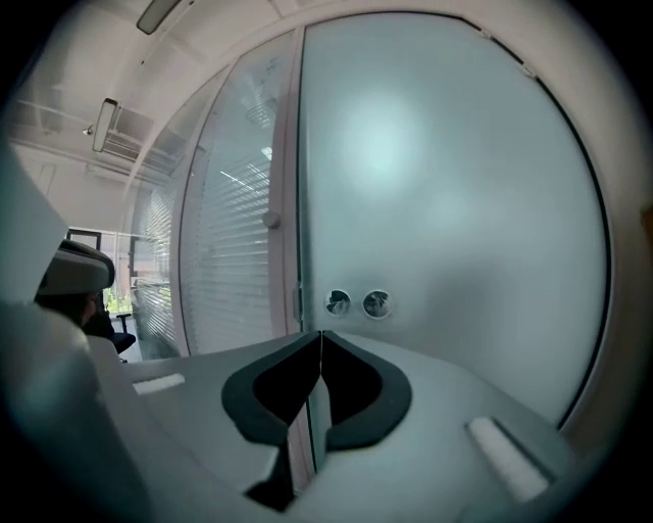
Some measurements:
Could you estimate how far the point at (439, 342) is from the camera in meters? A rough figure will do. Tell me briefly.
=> Its depth is about 0.17m.
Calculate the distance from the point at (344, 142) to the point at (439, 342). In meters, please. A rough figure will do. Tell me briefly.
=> The distance is about 0.35m.
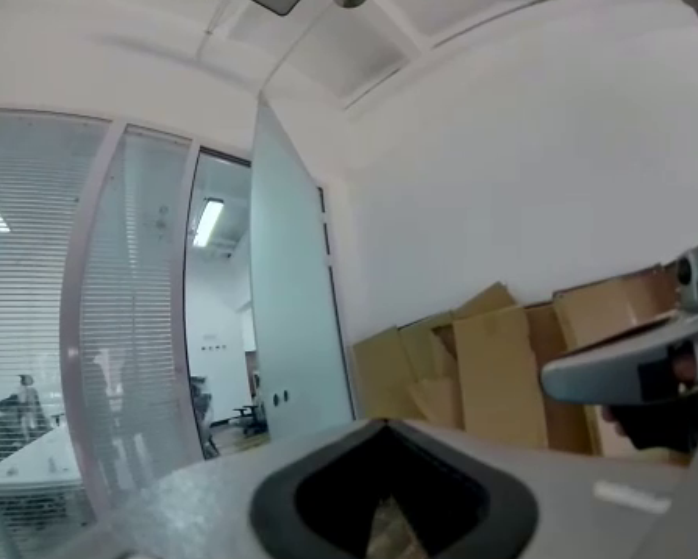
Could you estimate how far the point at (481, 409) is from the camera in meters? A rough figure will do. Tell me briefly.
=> Its depth is about 0.67m.
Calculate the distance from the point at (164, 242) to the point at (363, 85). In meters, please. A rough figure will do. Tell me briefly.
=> The distance is about 2.24m.
